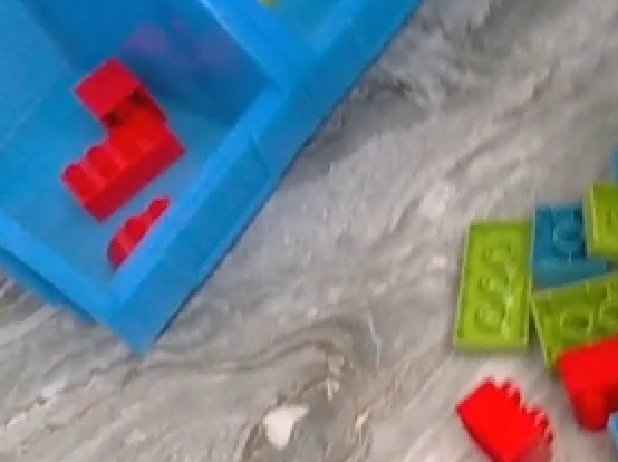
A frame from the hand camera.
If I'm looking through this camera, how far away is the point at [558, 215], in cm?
Depth: 37.7 centimeters.
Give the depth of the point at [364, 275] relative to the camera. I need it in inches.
Roughly 16.6 inches.
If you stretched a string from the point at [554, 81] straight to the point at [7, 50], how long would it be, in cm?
I'd say 33.3 centimeters.
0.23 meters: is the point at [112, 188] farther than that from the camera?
Yes.
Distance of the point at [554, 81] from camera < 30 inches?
Yes.
